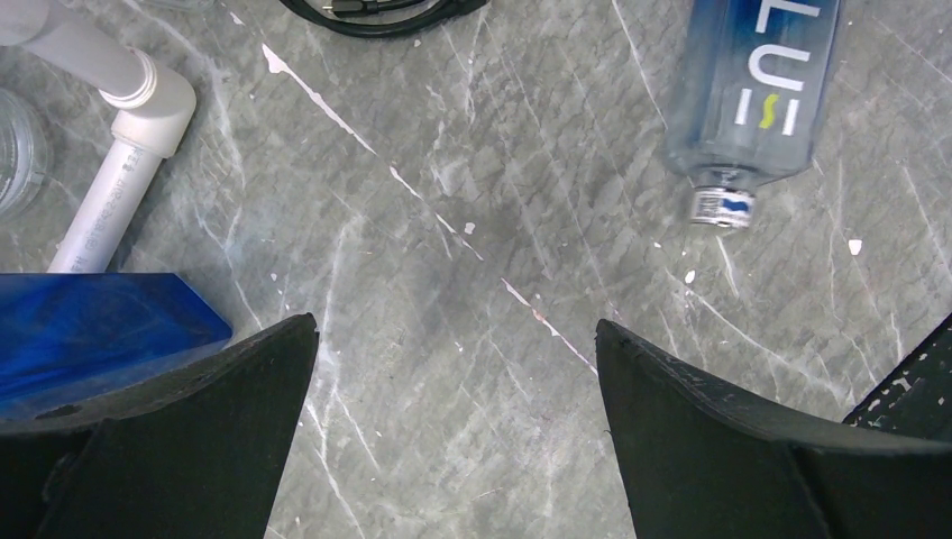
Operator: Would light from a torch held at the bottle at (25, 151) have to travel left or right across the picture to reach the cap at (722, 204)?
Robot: right
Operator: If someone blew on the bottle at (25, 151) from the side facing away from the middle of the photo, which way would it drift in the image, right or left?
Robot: right
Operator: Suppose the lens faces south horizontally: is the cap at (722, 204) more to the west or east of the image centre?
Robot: west
